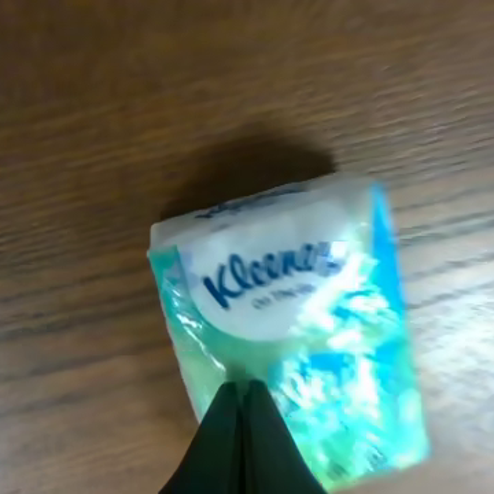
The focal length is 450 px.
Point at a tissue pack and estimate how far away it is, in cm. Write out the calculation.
Position in the image: (286, 330)
Edge pixels: (181, 370), (405, 311)
Size in the image = sqrt((405 - 181)^2 + (370 - 311)^2) = 232 px
Physical size: about 5.1 cm
Depth = focal length * physical size / size in the image = 450 * 5.1 / 232 = 9.9 cm
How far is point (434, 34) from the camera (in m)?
0.112
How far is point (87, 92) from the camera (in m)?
0.103
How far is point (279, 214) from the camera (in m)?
0.089
